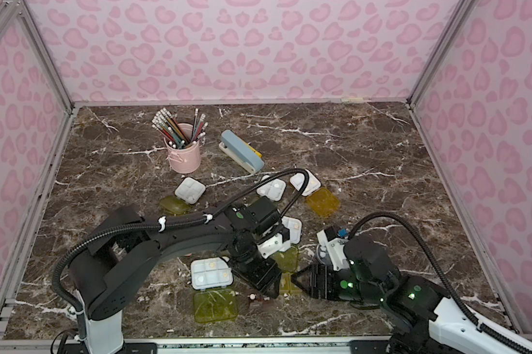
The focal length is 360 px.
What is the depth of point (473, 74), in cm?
99.6
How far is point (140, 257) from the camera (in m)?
0.46
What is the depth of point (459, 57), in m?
1.05
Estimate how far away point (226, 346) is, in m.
0.78
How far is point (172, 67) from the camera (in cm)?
116.6
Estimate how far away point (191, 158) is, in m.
1.03
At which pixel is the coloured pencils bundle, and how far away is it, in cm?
(178, 137), 102.1 cm
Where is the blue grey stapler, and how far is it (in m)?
(238, 148), 1.052 m
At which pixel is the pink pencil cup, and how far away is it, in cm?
(185, 153), 98.8 cm
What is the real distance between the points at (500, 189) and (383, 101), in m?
0.44
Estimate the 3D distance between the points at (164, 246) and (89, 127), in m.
0.79
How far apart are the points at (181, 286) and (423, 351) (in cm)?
49.8
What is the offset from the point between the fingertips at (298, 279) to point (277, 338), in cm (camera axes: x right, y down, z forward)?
-5.1, 12.0, -2.1
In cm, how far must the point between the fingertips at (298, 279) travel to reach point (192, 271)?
25.0
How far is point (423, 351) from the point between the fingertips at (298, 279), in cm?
25.6
